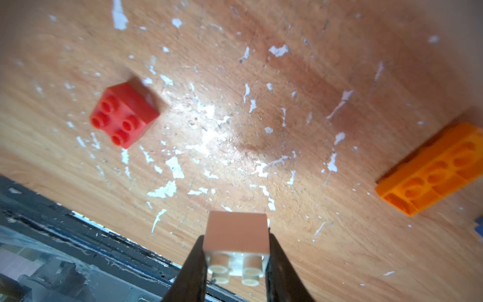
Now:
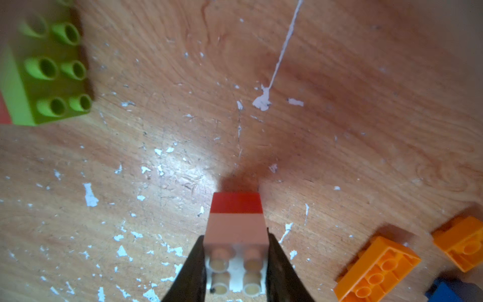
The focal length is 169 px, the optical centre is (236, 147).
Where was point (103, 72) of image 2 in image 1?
out of view
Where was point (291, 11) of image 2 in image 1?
out of view
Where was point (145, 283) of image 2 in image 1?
[169, 148]
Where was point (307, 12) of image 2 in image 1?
out of view
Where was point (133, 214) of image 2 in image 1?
[165, 48]
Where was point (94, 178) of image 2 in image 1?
out of view
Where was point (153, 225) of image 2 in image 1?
[186, 68]
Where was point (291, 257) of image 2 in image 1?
[336, 142]
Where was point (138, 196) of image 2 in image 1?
[174, 19]
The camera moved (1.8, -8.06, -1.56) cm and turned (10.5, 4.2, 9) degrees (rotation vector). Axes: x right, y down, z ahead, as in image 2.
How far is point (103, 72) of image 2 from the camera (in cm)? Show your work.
Same point in image 1: out of view, so can't triangulate
Estimated depth ≈ 10.0 cm
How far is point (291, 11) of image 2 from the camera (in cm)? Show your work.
Same point in image 1: out of view, so can't triangulate
Estimated depth ≈ 9.1 cm
